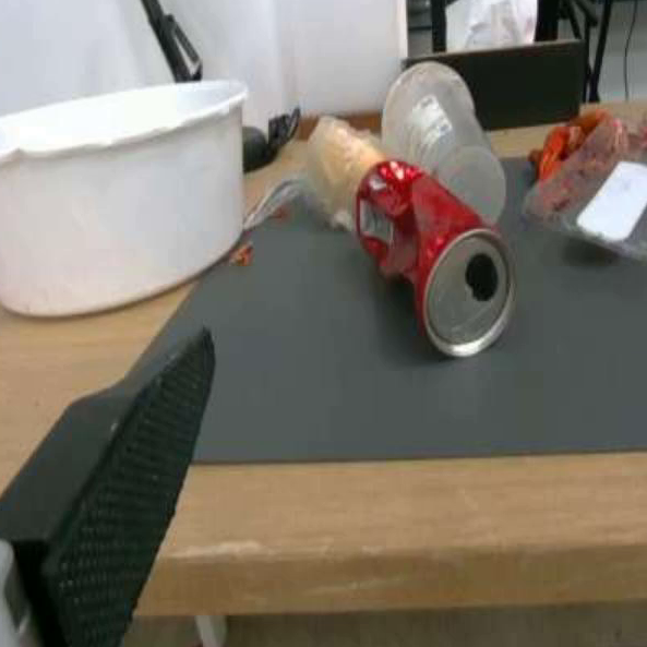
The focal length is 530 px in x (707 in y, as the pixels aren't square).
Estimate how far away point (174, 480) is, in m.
0.10
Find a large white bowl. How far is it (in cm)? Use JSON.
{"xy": [93, 202], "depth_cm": 33.3}
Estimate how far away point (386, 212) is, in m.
0.33
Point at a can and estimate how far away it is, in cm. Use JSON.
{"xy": [424, 238], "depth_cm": 26.7}
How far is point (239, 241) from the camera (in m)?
0.45
